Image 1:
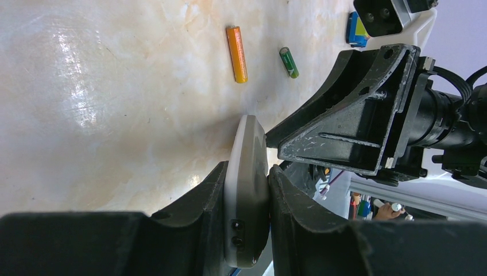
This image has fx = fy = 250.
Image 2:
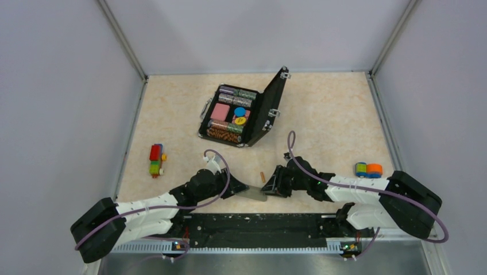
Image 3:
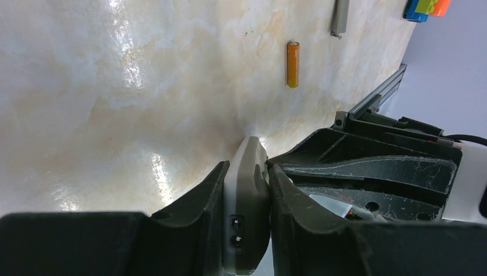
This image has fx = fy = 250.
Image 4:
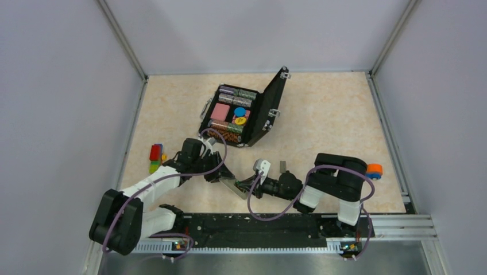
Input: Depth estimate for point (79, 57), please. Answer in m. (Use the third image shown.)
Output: 0.106 m.
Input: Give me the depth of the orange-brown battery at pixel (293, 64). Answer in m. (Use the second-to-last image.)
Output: 0.226 m.
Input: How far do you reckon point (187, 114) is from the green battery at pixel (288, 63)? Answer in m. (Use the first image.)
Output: 0.151 m.
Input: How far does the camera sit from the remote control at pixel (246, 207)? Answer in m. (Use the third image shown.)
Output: 0.104 m.
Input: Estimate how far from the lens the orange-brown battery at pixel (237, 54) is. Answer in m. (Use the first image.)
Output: 0.193 m.
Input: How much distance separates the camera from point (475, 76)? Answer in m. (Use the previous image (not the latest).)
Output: 0.596 m.
